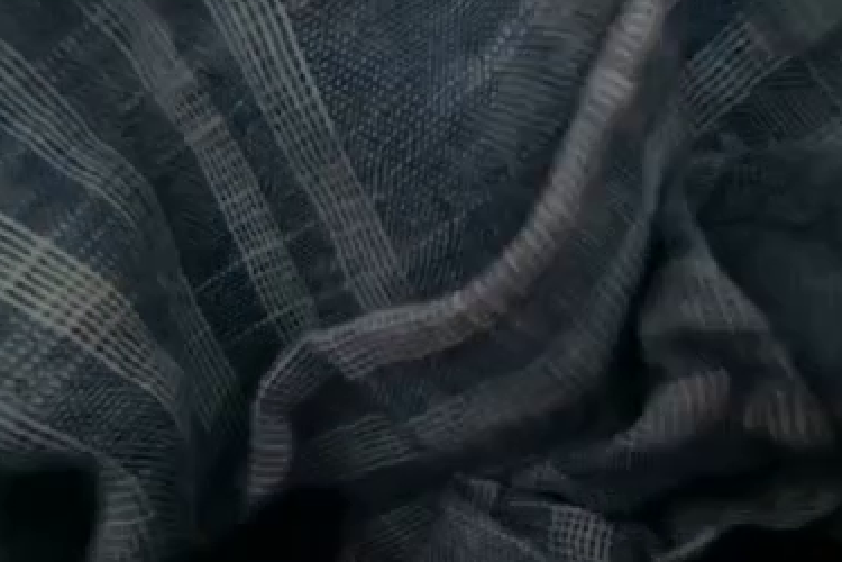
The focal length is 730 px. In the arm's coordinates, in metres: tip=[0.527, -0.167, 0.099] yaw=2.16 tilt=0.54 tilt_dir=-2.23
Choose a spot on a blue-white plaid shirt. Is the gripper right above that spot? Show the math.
Blue-white plaid shirt: at (450, 322)
Where the gripper would land: (499, 515)
Gap right in the image ≈ -0.003 m
Gap up in the image ≈ 0.024 m
Image right, in the arm's axes = (cos(yaw), sin(yaw)) = (cos(2.16), sin(2.16)) = (-0.556, 0.831)
Image up, in the arm's axes = (-sin(yaw), cos(yaw)) = (-0.831, -0.556)
Move = gap right × image right + gap up × image up = -0.003 × (-0.556, 0.831) + 0.024 × (-0.831, -0.556) = (-0.018, -0.016) m
New position = tip + move = (0.527, -0.167) + (-0.018, -0.016) = (0.509, -0.183) m
Distance to move = √((-0.018)² + (-0.016)²) = 0.024 m
Lined up (within 0.02 m)? 0.024 ≥ 0.02, so no
